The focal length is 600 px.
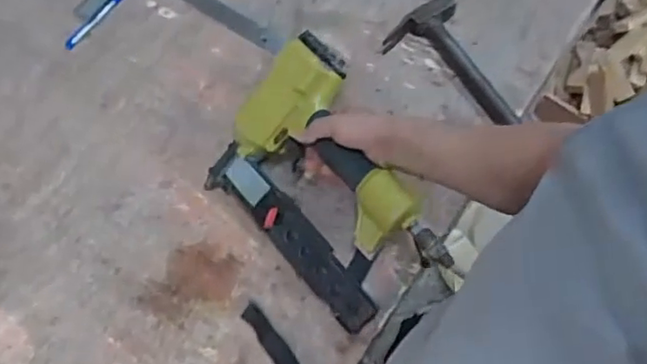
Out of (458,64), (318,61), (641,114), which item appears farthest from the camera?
(458,64)

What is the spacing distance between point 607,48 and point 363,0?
84.0 centimetres

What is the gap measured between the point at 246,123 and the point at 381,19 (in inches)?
10.92

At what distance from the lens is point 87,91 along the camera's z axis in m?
0.85

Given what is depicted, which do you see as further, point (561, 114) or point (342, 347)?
point (561, 114)

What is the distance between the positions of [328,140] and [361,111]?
52 millimetres

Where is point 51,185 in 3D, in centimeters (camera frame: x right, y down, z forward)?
(-36.8, 0.4, 81.1)

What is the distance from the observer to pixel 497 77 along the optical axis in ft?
2.73

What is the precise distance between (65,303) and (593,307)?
67.1 cm

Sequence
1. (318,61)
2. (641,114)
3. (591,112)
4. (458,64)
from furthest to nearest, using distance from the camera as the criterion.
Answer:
(591,112), (458,64), (318,61), (641,114)

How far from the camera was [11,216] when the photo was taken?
2.590 ft

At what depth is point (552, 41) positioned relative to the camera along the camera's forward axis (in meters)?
0.83

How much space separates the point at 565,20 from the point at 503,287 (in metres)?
0.65

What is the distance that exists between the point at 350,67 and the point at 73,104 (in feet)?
1.30

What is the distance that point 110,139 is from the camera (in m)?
0.83

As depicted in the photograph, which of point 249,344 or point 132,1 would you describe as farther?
point 132,1

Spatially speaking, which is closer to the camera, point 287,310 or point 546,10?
point 287,310

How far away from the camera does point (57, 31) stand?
89.5 cm

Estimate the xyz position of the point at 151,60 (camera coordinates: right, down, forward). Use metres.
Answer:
(-0.246, -0.174, 0.859)

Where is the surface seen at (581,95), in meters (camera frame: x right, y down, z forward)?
(0.628, -0.211, 1.444)

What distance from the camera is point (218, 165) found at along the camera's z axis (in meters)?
0.78

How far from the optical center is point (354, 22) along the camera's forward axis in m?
0.87

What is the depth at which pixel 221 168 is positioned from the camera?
77.9cm
